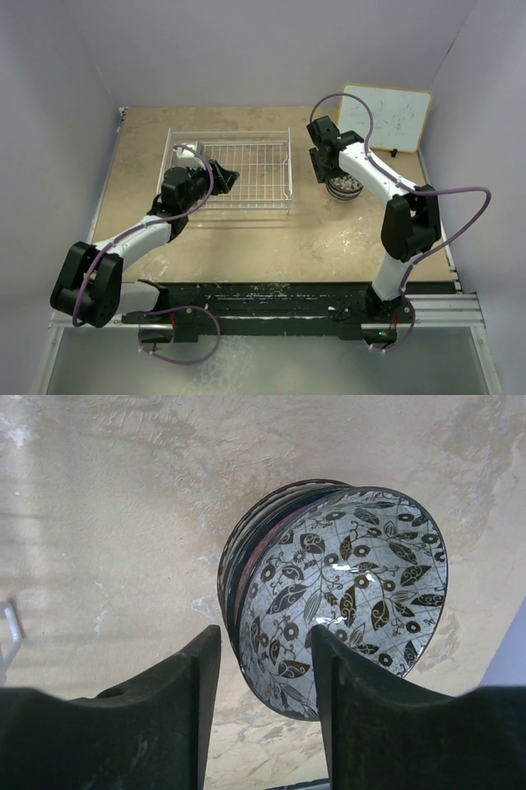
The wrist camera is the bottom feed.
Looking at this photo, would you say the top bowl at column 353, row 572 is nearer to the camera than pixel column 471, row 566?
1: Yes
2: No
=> 1
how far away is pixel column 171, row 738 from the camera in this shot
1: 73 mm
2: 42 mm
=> 1
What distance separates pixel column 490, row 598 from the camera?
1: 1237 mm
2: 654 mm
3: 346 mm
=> 3
